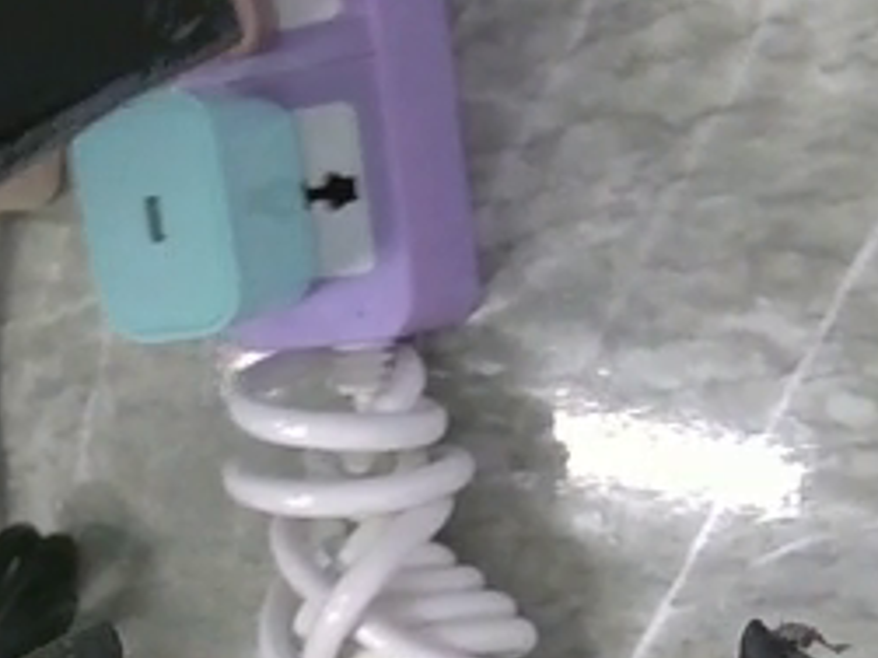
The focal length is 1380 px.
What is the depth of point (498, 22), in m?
0.285
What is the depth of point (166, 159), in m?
0.236
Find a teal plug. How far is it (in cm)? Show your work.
Position in the image: (183, 222)
Edge pixels: (84, 230), (305, 194)
Size in the image = √((305 − 84)² + (230 − 194)²) = 224 px
Actual size ≈ 4.2 cm
Depth = focal length × actual size / size in the image = 1380 × 4.2 / 224 = 25.9 cm
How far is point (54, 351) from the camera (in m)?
0.359
